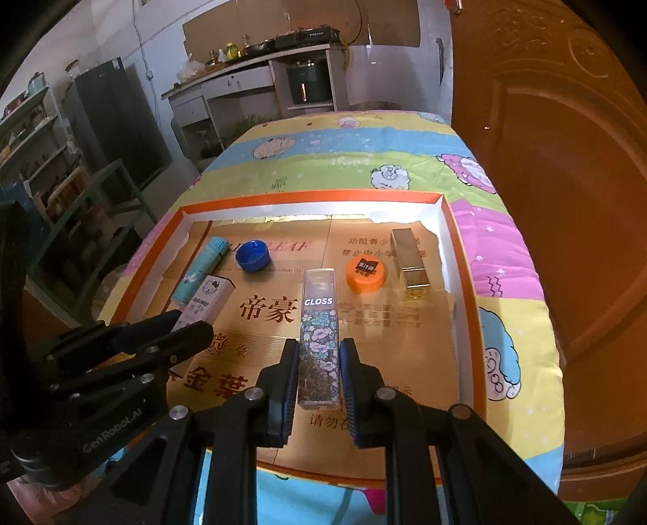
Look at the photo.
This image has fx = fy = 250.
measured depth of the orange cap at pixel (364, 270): 0.184 metres
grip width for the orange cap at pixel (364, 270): 0.030 metres
